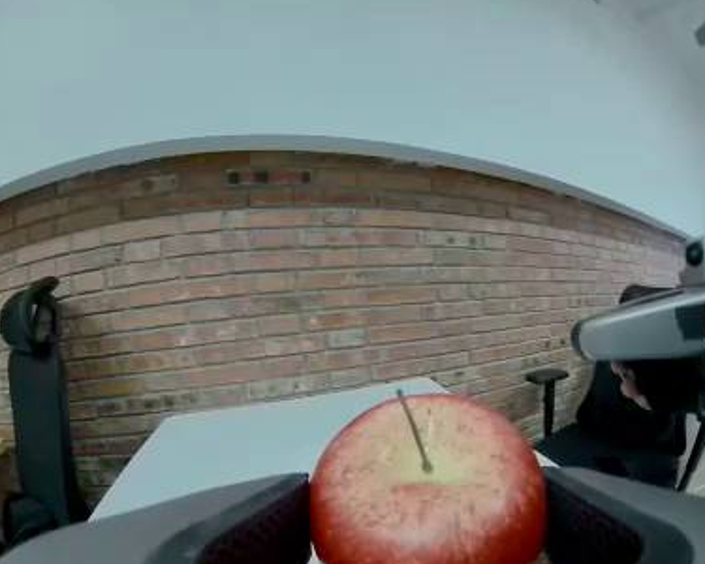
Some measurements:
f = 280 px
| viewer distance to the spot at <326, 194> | 0.811 m |
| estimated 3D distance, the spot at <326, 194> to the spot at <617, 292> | 1.479 m |
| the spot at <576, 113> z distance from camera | 0.850 m |
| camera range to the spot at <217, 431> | 0.609 m |
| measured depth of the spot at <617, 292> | 1.086 m |
